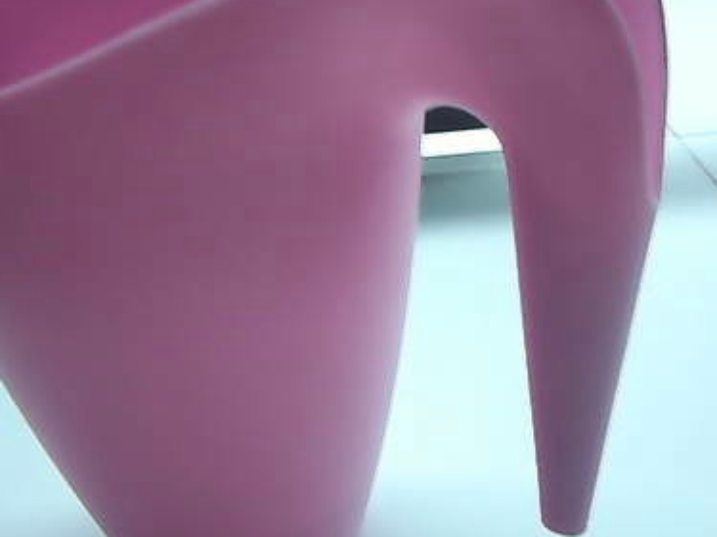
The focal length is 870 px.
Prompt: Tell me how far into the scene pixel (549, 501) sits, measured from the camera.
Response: Depth: 0.226 m.

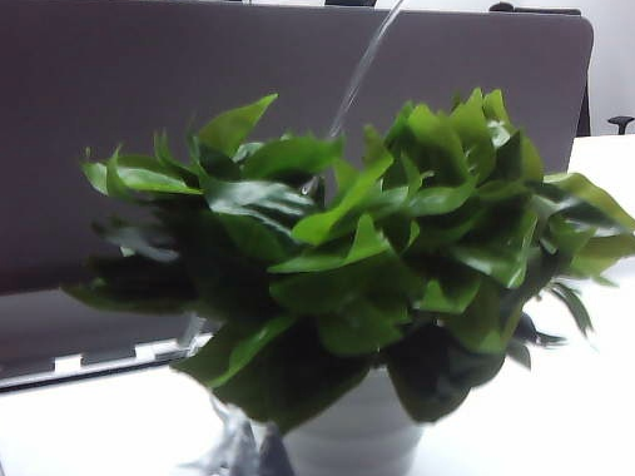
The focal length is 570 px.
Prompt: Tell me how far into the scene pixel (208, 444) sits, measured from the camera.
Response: Depth: 0.472 m.

